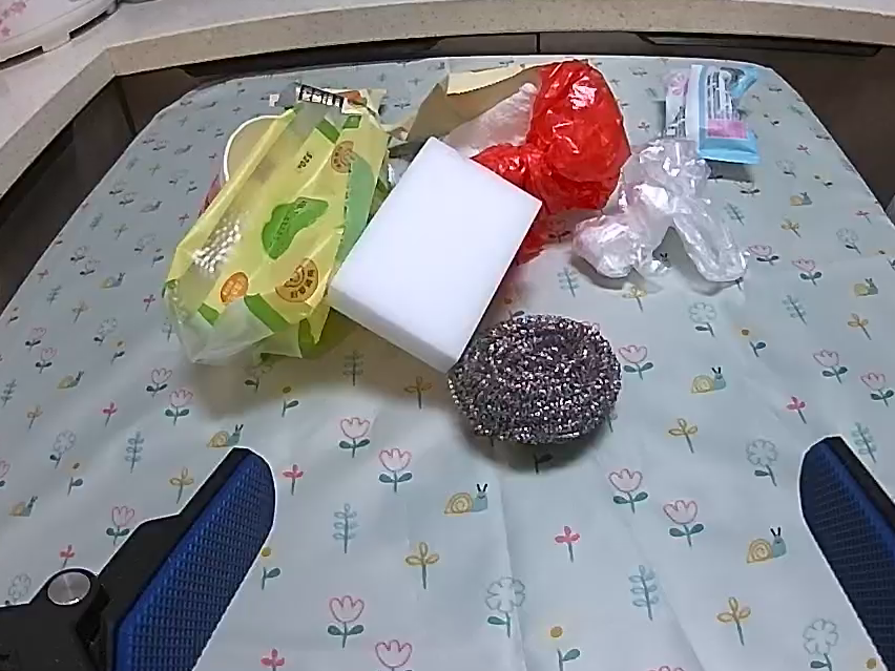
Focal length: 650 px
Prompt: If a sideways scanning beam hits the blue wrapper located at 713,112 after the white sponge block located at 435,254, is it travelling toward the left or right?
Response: right

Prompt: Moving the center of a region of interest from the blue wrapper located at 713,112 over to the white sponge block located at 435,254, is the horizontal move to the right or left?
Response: left

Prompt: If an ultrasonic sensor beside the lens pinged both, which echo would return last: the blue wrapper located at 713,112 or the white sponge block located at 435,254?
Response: the blue wrapper

